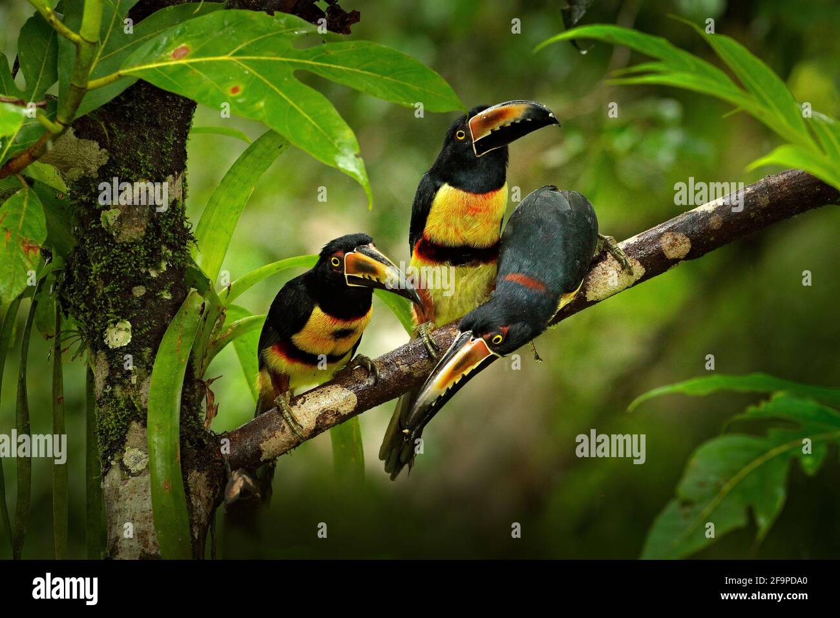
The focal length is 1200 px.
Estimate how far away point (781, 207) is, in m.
0.970
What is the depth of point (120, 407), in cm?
91.8
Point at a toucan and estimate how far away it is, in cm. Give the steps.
Pixel: (462, 218)
Edge pixels: (381, 458), (503, 103)
Apparent span = sqrt((503 - 381)^2 + (458 - 103)^2) = 375 px
Real span ≈ 33.4 cm
Depth = focal length * real span / apparent span = 1200 * 33.4 / 375 = 106.9 cm
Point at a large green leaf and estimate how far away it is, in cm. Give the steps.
Pixel: (272, 83)
Edge pixels: (134, 53), (461, 106)
Apparent span = sqrt((461 - 134)^2 + (106 - 53)^2) = 331 px
Real span ≈ 23.2 cm
Depth = focal length * real span / apparent span = 1200 * 23.2 / 331 = 84.1 cm
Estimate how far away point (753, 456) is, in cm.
74.2
